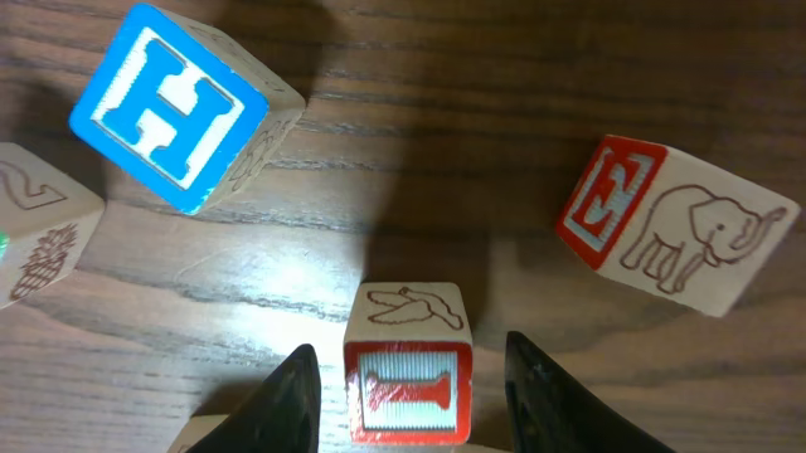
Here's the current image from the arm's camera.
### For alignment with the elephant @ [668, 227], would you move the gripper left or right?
Right.

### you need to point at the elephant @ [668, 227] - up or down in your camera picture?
Up.

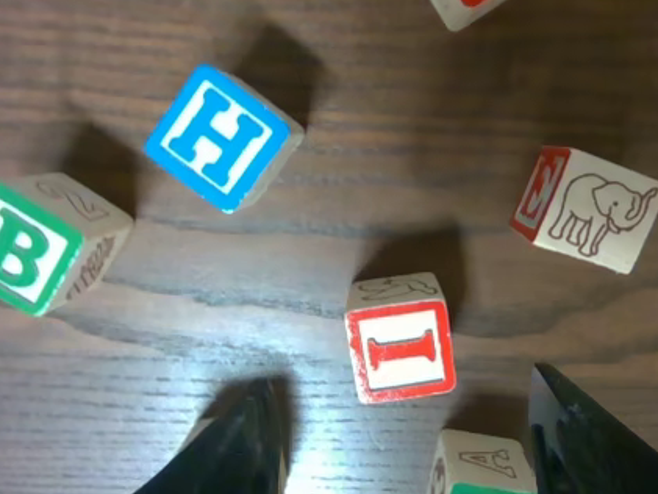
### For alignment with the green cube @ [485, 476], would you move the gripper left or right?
Right.

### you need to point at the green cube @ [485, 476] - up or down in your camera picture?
Down.

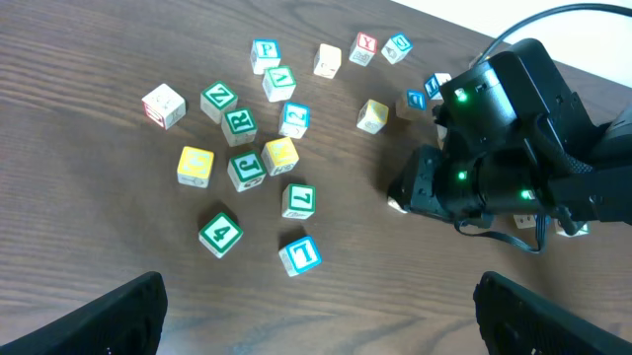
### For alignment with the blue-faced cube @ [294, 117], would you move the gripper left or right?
Left.

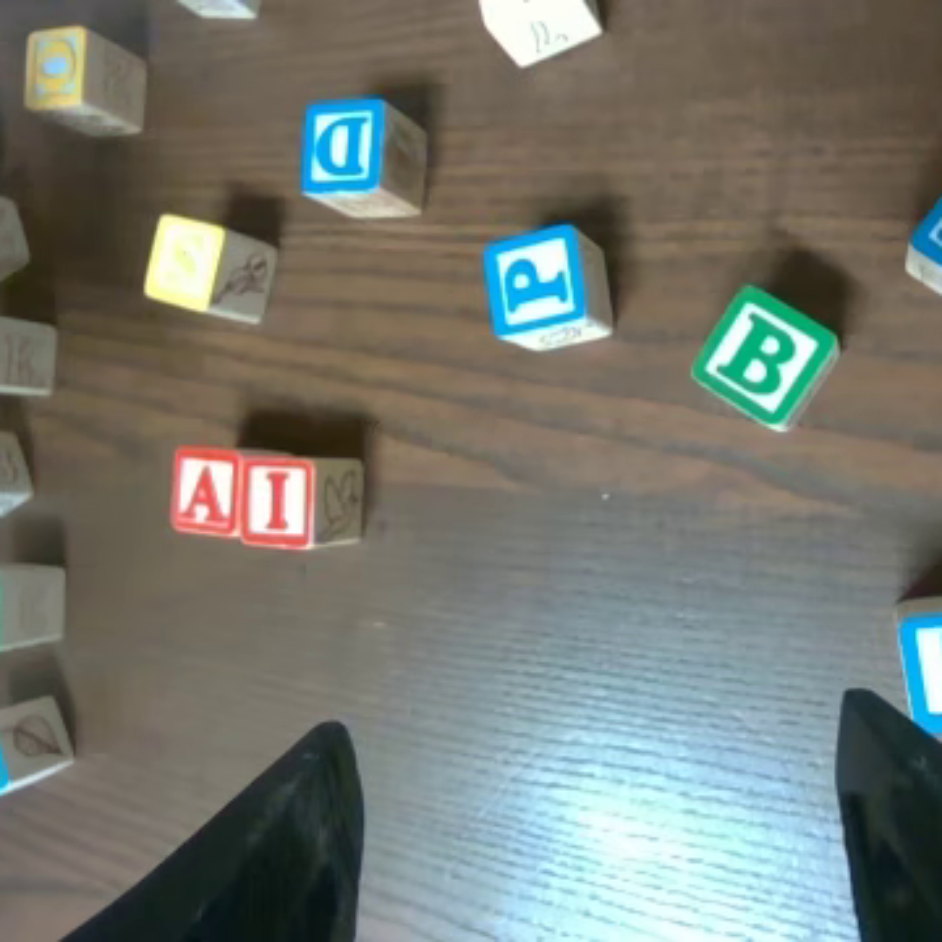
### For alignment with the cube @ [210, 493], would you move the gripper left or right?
Left.

